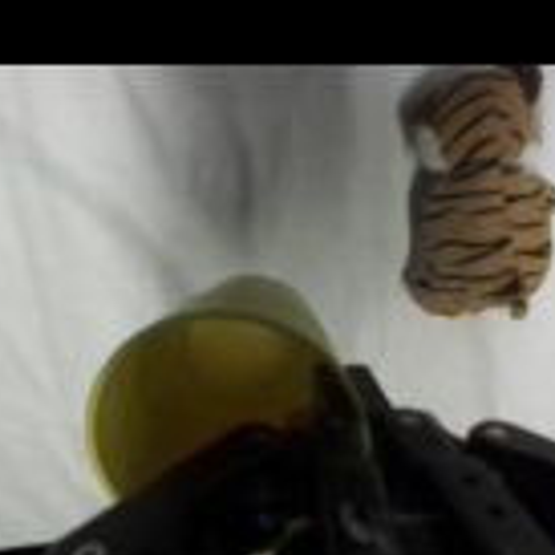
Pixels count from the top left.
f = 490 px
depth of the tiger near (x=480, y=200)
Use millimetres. 270 millimetres
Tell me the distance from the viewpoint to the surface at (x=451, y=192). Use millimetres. 282 millimetres
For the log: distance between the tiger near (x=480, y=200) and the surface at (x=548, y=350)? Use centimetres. 17.4 centimetres
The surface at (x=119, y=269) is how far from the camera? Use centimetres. 33.3 centimetres
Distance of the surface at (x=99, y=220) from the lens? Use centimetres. 32.2 centimetres
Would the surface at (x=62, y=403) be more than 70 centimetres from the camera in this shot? no
